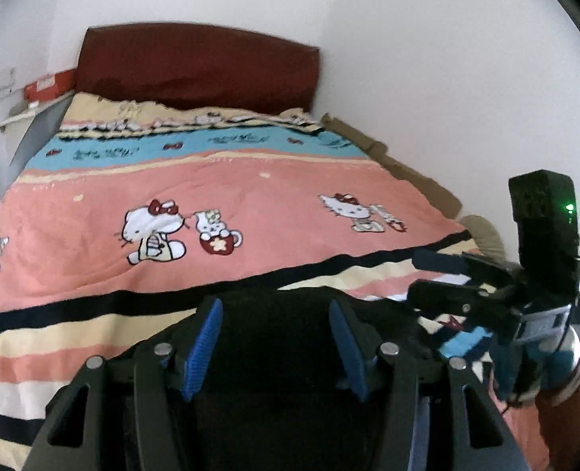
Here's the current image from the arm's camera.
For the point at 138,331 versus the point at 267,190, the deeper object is the point at 267,190.
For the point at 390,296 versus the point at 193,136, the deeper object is the point at 193,136.
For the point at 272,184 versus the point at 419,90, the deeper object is the point at 419,90.
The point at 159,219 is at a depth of 464mm.
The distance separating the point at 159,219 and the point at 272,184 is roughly 354mm.
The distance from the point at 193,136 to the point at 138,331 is 827mm.
